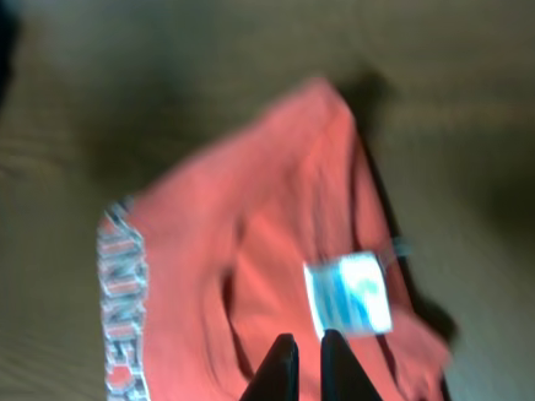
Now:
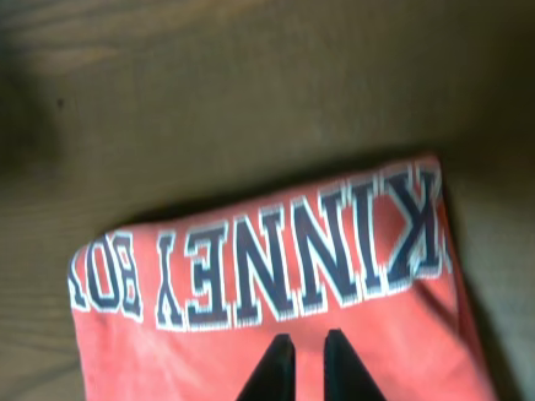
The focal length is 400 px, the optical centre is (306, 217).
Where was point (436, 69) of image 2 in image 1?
[529, 241]
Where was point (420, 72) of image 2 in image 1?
[513, 241]
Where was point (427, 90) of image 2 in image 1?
[518, 258]
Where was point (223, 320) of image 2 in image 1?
out of view
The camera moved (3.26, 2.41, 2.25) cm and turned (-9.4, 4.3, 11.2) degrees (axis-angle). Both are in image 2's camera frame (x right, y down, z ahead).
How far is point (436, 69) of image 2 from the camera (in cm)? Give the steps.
In image 1: (529, 241)
Lens distortion: small
With the camera's turn undone = (529, 241) rotated by (9.4, -4.3, -11.2) degrees = (488, 136)
Parallax in y = 136 - 69 = 67 px
Pixels from centre = 136 - 217 = -81 px
Depth = (focal length * move down - pixels from centre * move ahead) / parallax = (400 * 2.41 - (-81) * 2.25) / 67 = (964 - (-182.25)) / 67 = 1146.25 / 67 = 17.1 cm
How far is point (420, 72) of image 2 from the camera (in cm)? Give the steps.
In image 1: (513, 241)
Lens distortion: small
With the camera's turn undone = (513, 241) rotated by (9.4, -4.3, -11.2) degrees = (473, 139)
Parallax in y = 139 - 72 = 67 px
Pixels from centre = 139 - 217 = -78 px
Depth = (focal length * move down - pixels from centre * move ahead) / parallax = (400 * 2.41 - (-78) * 2.25) / 67 = (964 - (-175.5)) / 67 = 1139.5 / 67 = 17.0 cm
